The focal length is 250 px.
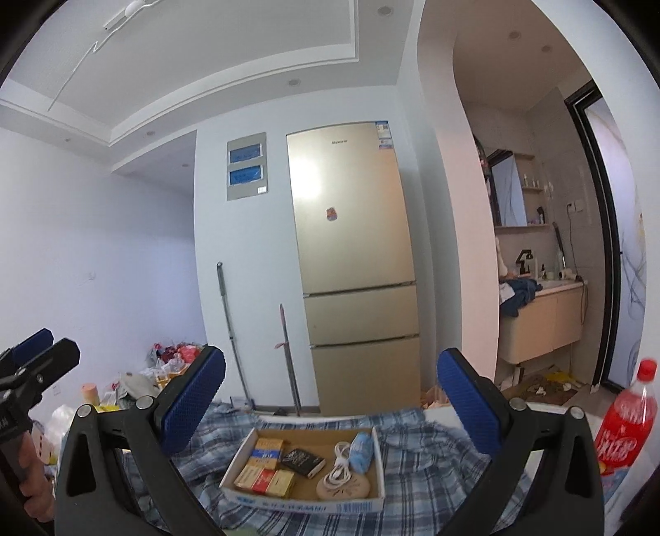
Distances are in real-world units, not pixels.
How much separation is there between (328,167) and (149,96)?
1855 millimetres

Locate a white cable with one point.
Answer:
(338, 470)

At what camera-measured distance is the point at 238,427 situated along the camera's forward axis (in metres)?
0.48

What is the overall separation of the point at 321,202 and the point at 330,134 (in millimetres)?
365

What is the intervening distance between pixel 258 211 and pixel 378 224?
965 millimetres

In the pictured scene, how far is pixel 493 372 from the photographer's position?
1168 mm

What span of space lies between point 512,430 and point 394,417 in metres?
0.53

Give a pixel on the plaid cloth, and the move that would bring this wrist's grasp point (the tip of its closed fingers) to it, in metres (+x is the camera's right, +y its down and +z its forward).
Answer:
(429, 466), offset (0.167, 0.282, 0.179)

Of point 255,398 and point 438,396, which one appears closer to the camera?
point 438,396

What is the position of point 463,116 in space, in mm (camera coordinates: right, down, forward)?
(781, -928, 1108)

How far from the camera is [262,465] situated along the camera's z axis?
13.47 inches

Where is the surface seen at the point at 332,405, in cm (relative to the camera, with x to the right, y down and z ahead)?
(1.7, 67.4, 118.9)

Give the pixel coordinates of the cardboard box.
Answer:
(305, 501)

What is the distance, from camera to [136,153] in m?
1.86

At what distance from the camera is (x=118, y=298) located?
2.07m

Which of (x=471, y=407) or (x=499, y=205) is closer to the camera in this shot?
(x=471, y=407)

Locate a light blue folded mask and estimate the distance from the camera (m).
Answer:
(362, 447), 0.359 m

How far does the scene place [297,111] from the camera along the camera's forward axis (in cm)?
166.6

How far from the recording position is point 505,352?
1210mm

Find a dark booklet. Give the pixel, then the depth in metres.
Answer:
(303, 456), 0.365 metres

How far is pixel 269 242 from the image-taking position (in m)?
1.72

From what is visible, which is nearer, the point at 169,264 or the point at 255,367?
the point at 255,367
